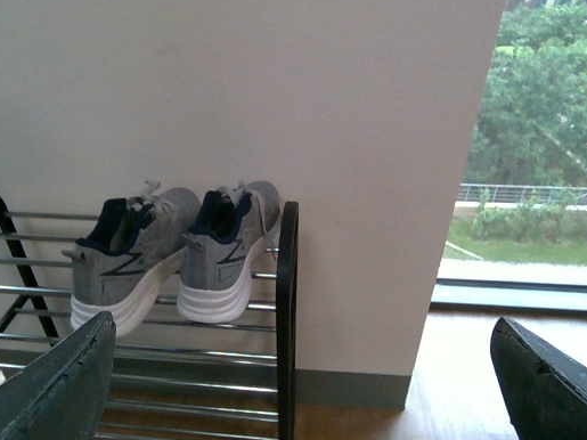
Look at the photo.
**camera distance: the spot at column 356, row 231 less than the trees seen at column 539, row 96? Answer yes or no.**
Yes.

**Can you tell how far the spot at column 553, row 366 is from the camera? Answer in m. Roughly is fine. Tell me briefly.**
In camera coordinates, the spot at column 553, row 366 has a depth of 0.08 metres.

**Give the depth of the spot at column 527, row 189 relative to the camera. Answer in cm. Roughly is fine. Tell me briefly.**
The distance between the lens and the spot at column 527, row 189 is 116 centimetres.

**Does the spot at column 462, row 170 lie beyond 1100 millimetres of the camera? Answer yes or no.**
No.

